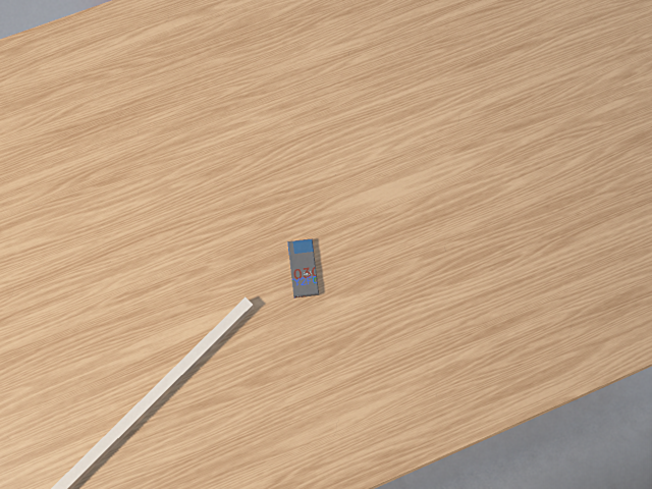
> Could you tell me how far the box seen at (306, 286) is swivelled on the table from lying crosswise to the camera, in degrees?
83°
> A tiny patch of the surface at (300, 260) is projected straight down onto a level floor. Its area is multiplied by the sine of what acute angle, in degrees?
90°
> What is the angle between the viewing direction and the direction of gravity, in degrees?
18°
